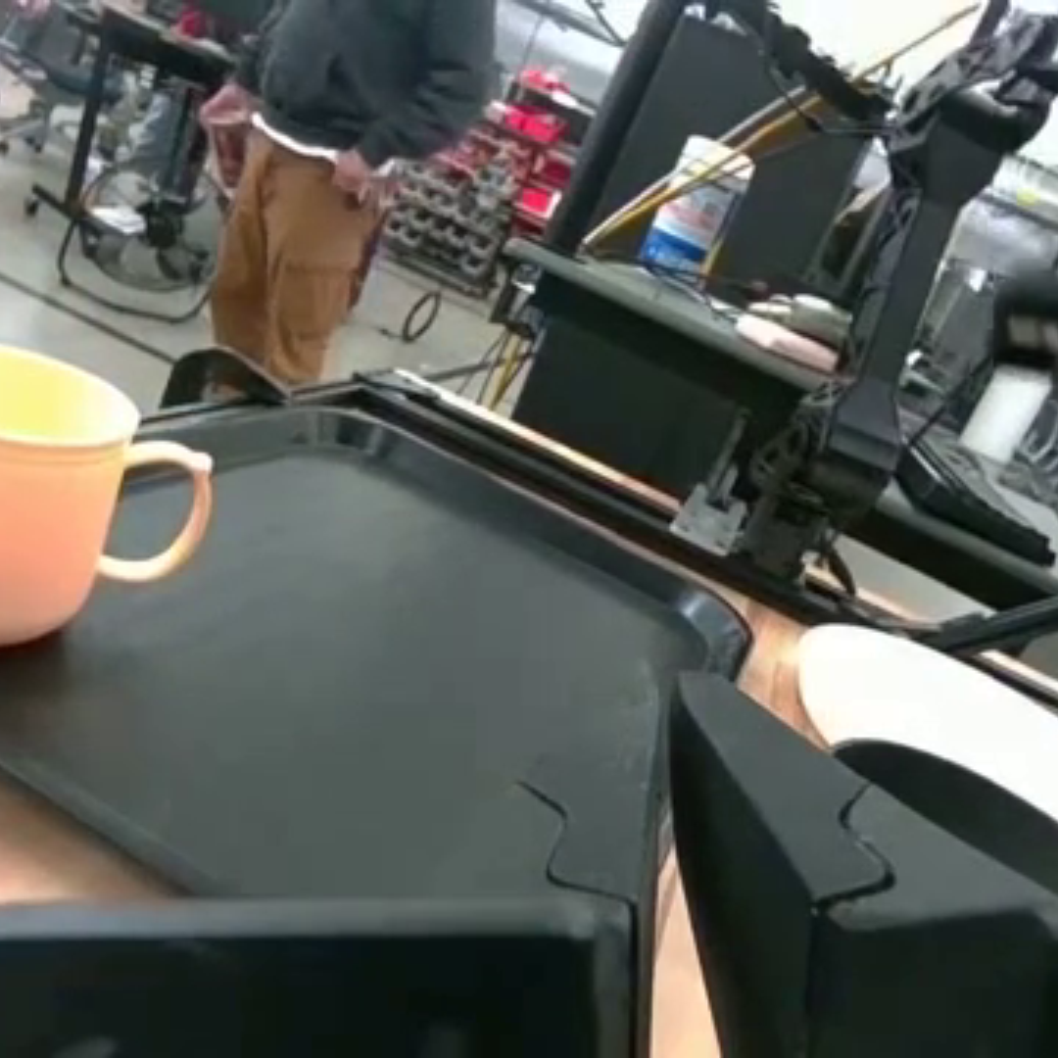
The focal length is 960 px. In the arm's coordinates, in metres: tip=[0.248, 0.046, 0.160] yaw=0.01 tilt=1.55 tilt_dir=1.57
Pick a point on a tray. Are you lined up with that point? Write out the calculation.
Tray: pixel (365, 648)
Spot straight below the gripper: below the picture
Error right in the picture: about -0.046 m
Error up in the picture: about 0.326 m
Picture right, in the arm's axes = (cos(yaw), sin(yaw)) = (cos(0.01), sin(0.01)) = (1.000, 0.010)
Picture up, in the arm's axes = (-sin(yaw), cos(yaw)) = (-0.010, 1.000)
Move = error right * picture right + error up * picture up = -0.046 * (1.000, 0.010) + 0.326 * (-0.010, 1.000) = (-0.049, 0.326) m
Target = tip + move = (0.248, 0.046) + (-0.049, 0.326) = (0.199, 0.372) m
Distance to move = sqrt((-0.049)^2 + 0.326^2) = 0.330 m
Lined up (within 0.02 m)? 0.330 >= 0.02, so no
